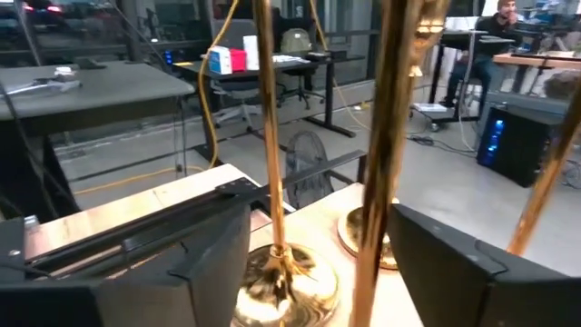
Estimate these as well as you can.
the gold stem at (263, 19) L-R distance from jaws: Left 2.2 cm.
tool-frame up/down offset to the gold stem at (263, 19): Up 6.7 cm.
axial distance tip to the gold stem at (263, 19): 2.2 cm.
